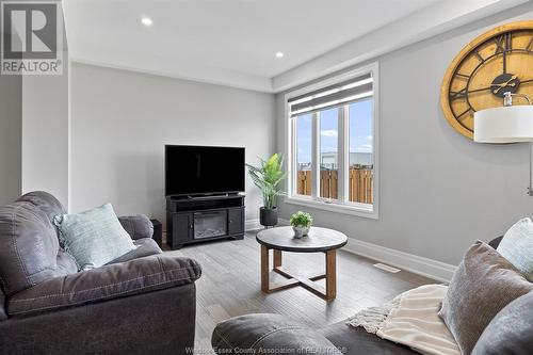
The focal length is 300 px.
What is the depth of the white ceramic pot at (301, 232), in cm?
260.0
